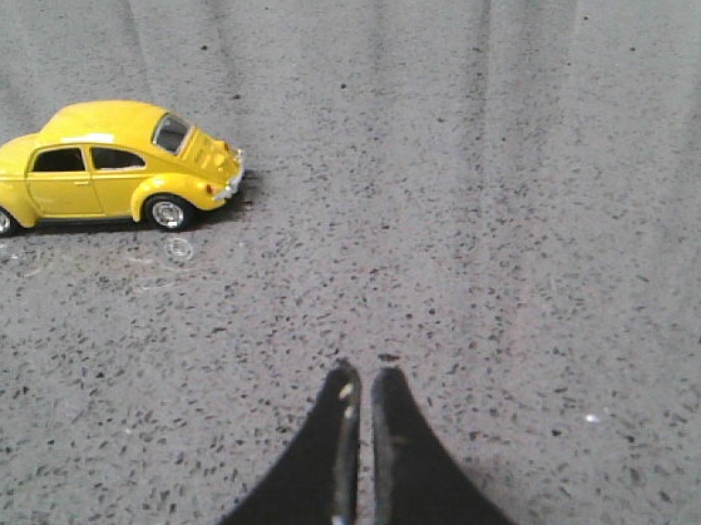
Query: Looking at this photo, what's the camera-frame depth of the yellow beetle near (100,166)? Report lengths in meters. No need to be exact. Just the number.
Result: 0.23
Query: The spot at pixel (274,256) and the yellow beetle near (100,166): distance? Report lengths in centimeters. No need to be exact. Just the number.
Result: 7
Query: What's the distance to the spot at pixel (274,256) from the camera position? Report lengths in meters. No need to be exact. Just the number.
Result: 0.23
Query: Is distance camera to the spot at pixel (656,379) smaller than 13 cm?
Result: no
